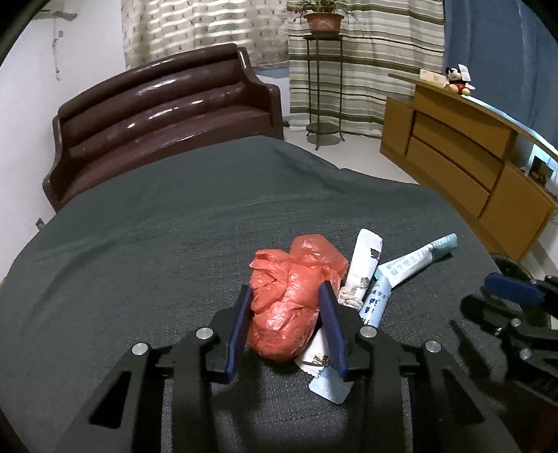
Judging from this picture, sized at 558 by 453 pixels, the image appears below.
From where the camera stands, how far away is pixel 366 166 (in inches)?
56.95

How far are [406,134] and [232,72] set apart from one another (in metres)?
1.508

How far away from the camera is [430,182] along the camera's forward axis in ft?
3.736

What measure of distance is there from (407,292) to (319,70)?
77.25 inches

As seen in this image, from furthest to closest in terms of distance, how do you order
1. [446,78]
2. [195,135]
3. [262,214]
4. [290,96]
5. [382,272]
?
[290,96] > [195,135] > [446,78] > [262,214] > [382,272]

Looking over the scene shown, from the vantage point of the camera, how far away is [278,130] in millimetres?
1592

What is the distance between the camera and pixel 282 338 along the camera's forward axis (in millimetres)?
99

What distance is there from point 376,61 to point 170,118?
1.737m

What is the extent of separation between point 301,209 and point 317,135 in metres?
1.617

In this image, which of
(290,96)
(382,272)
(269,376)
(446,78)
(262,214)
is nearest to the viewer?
(269,376)

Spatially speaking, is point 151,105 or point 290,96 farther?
point 290,96

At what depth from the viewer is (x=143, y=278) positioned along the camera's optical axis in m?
0.169

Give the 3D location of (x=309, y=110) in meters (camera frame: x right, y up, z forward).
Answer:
(0.266, 1.038, 1.797)

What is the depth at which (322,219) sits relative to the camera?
21.0 cm

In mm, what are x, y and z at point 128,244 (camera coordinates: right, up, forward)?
(-166, -17, 204)

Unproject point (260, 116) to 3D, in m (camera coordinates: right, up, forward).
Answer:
(-0.138, 0.793, 1.466)

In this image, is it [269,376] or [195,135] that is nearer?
[269,376]

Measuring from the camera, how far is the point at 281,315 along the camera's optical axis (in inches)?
4.09

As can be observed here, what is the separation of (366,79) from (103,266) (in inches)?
80.94

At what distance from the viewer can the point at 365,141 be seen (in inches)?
70.16

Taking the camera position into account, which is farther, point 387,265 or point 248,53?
point 248,53

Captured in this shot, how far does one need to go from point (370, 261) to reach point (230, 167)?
0.866 ft

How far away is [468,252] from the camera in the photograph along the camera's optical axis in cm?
15.8
